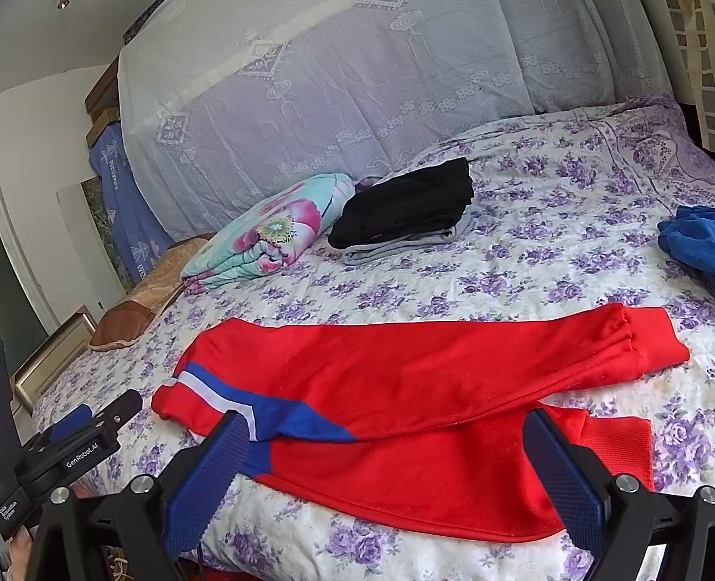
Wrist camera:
From the camera's point of view, which is nearer: the surface at [295, 341] or the surface at [144, 259]? Answer in JSON.
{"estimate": "surface at [295, 341]"}
depth of the surface at [357, 186]
(in cm) Answer in JSON.
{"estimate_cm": 104.5}
the camera and the surface at [418, 326] less than 20 cm apart? Answer in JSON.
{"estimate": false}
What's the distance to the surface at [136, 271] from the camera position? (in cm) Answer in JSON.
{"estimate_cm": 158.9}
Could you estimate how far the surface at [561, 483] is from the camera? (in cm) Answer in JSON.
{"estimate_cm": 7.2}
Estimate the camera's range to the surface at [585, 517]. (in cm) Answer in JSON.
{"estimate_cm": 5.6}
What's the 3D distance the surface at [136, 271] to the surface at [561, 483]? (in cm) Answer in JSON.
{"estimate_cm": 198.9}
